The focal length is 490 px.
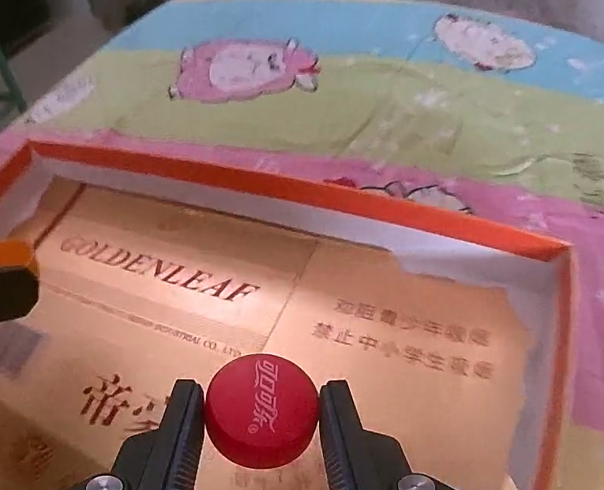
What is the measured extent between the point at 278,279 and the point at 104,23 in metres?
2.229

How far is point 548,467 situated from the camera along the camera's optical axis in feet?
0.414

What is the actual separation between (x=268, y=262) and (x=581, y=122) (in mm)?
237

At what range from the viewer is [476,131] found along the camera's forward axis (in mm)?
282

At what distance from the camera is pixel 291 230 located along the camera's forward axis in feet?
0.762

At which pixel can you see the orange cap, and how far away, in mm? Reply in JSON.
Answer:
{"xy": [2, 253], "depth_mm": 157}

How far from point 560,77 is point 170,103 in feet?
0.975

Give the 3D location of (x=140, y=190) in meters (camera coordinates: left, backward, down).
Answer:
(0.087, -0.255, -0.030)

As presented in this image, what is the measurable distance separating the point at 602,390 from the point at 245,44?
357 millimetres

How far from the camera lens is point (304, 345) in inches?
7.46

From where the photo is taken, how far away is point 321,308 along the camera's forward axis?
0.660ft

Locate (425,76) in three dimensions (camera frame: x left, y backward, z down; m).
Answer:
(-0.088, -0.326, -0.119)

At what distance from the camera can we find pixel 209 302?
0.207 meters

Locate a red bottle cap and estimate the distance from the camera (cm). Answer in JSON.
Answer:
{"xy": [263, 411], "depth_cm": 11.4}

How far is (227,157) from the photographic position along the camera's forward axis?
0.917 ft

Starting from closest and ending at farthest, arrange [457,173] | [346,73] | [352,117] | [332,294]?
[332,294] < [457,173] < [352,117] < [346,73]

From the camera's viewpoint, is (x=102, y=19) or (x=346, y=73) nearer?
(x=346, y=73)

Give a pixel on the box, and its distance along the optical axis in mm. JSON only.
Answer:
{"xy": [298, 190], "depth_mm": 213}

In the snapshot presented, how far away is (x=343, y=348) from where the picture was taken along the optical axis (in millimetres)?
188

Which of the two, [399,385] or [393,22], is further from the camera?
[393,22]
